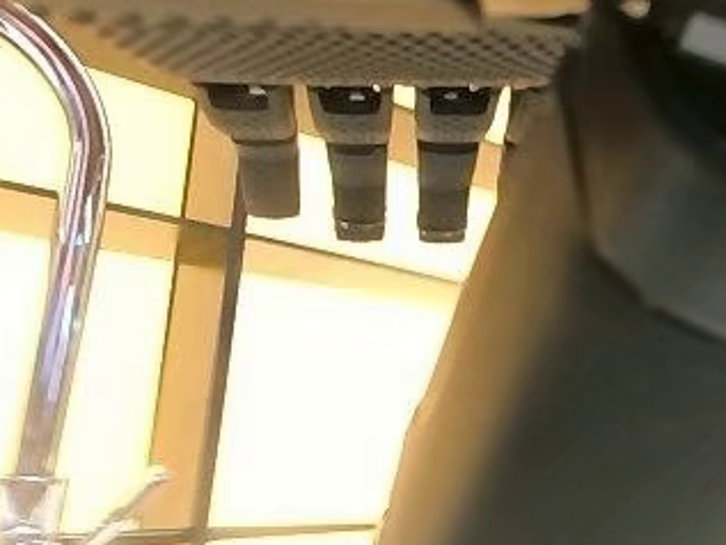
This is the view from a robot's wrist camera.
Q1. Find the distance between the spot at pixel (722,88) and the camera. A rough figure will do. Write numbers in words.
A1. five centimetres

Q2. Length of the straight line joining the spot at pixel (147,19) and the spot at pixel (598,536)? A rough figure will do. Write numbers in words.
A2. six centimetres

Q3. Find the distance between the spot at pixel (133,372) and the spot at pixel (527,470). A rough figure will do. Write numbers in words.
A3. fifty-two centimetres

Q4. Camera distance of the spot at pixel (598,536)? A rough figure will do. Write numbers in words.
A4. six centimetres

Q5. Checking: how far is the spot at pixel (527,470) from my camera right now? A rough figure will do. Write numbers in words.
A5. six centimetres

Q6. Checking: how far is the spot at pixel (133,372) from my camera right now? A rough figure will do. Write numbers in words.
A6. fifty-four centimetres

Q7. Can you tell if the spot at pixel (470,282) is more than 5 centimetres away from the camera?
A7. yes

